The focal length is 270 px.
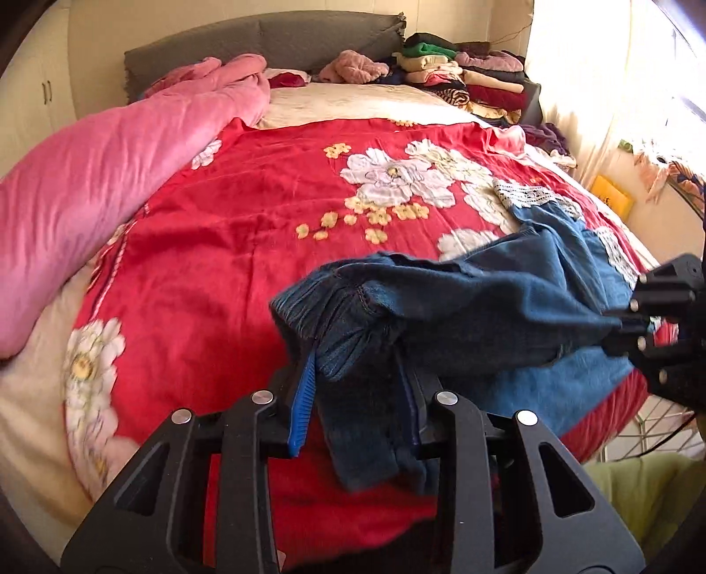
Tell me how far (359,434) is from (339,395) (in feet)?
0.080

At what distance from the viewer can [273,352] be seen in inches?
7.06

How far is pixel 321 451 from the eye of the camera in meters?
0.140

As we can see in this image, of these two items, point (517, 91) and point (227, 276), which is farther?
point (517, 91)

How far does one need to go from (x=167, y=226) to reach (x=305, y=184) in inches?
7.00

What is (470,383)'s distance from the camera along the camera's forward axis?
0.483 feet

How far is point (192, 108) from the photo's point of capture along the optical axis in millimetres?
404

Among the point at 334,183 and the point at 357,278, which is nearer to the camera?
the point at 357,278

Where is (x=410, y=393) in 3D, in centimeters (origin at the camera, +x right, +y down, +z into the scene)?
(1.9, 3.6, 8.1)

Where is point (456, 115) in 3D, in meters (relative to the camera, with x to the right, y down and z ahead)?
(0.409, -0.650, 0.861)

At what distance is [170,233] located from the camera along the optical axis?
253 millimetres

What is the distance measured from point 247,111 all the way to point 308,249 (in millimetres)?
578

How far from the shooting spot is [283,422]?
70mm

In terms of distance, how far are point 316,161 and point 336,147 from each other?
0.157 ft

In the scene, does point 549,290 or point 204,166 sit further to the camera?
point 204,166

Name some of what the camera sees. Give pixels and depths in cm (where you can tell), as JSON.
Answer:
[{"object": "grey headboard", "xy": [264, 39]}, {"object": "pink quilt", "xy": [88, 186]}, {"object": "red flowered blanket", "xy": [247, 230], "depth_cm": 27.8}]

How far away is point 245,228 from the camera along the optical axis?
0.279m

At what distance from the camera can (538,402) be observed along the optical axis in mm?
149
